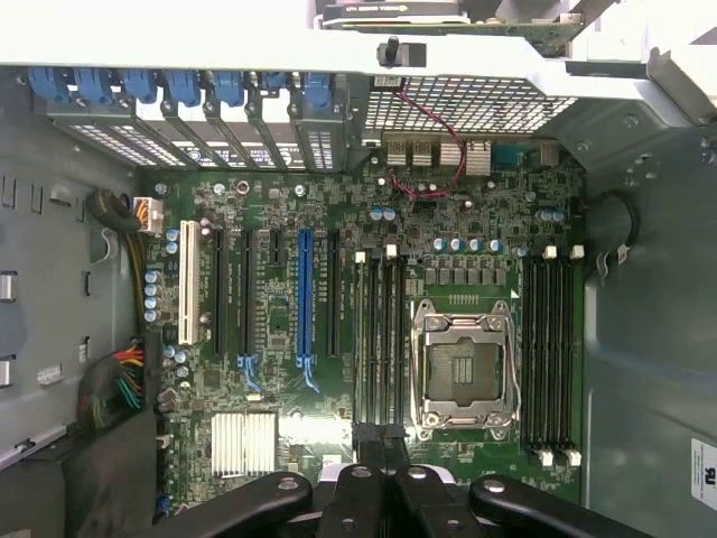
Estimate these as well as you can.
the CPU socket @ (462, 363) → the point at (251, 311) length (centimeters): 15.9
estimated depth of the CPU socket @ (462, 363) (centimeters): 32.5
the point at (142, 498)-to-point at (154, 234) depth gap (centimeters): 4.2
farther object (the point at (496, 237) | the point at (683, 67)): point at (496, 237)
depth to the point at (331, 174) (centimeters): 32.5
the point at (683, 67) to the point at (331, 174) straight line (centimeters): 21.2
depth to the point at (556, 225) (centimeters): 33.1
